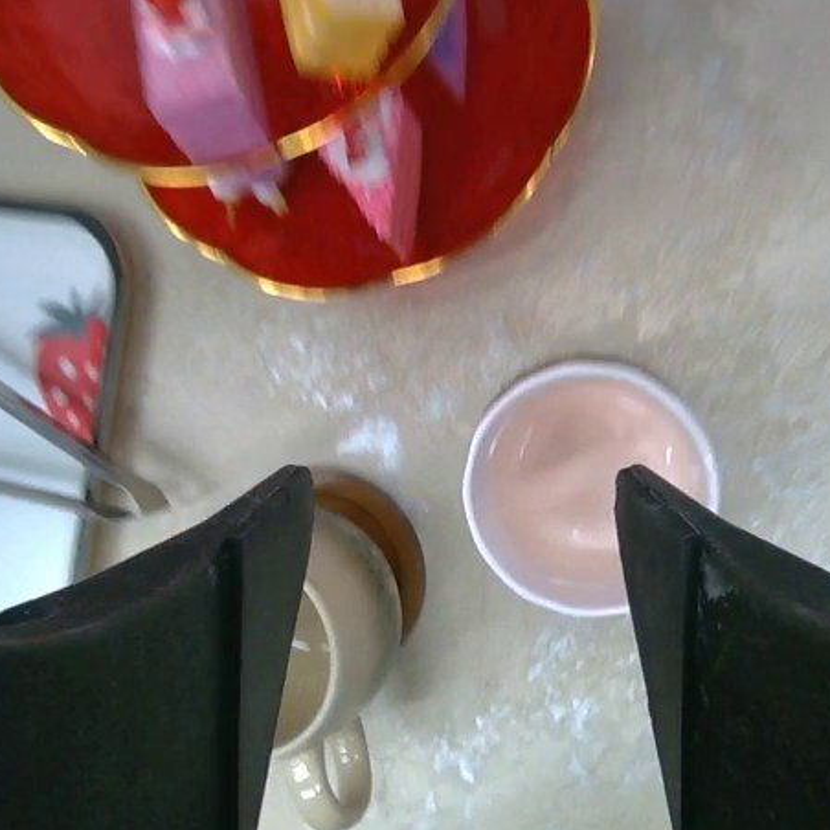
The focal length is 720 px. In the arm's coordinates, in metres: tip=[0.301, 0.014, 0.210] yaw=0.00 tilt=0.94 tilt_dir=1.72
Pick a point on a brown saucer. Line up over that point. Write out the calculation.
Brown saucer: at (344, 494)
Spot straight below the gripper: (556, 450)
Gap right in the picture ≈ -0.105 m
Gap up in the picture ≈ -0.022 m
Picture right, in the arm's axes = (cos(yaw), sin(yaw)) = (cos(0.00), sin(0.00)) = (1.000, 0.000)
Picture up, in the arm's axes = (-sin(yaw), cos(yaw)) = (0.000, 1.000)
Move = gap right * picture right + gap up * picture up = -0.105 * (1.000, 0.000) + (-0.022) * (0.000, 1.000) = (-0.105, -0.022) m
Target = tip + move = (0.301, 0.014) + (-0.105, -0.022) = (0.196, -0.008) m
Distance to move = sqrt((-0.105)^2 + (-0.022)^2) = 0.107 m
Lined up already (within 0.02 m)? 0.107 >= 0.02, so no
